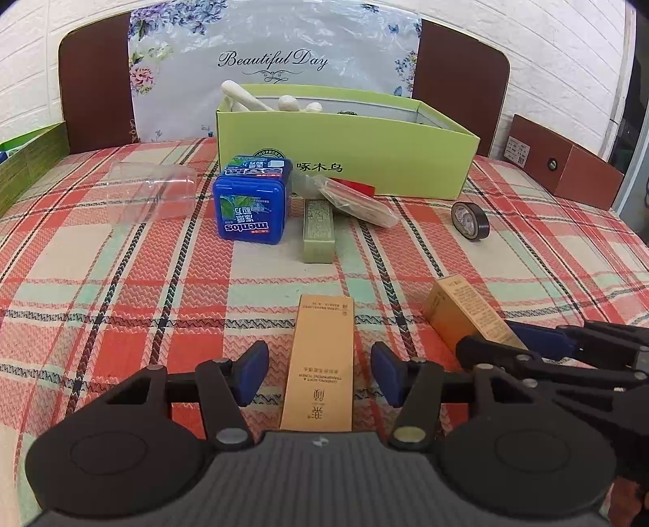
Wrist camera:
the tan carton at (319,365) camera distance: 13 centimetres.
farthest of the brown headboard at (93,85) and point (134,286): The brown headboard at (93,85).
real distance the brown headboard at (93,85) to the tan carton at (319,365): 57 centimetres.
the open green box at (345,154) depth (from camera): 27 centimetres.
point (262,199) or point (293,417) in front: Point (293,417).
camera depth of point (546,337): 15 centimetres.
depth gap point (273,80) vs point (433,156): 11 centimetres.
